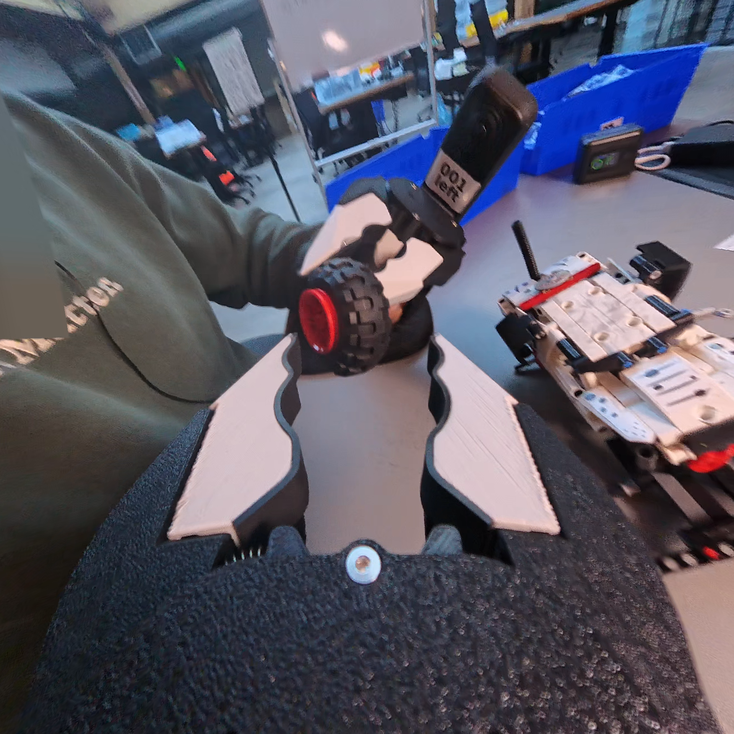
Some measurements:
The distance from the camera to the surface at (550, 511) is 6.4 cm.
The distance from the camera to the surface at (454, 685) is 4.0 cm.
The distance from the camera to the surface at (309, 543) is 22.6 cm.
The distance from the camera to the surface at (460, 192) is 23.4 cm.
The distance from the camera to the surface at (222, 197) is 431.9 cm.
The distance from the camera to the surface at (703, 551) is 14.7 cm.
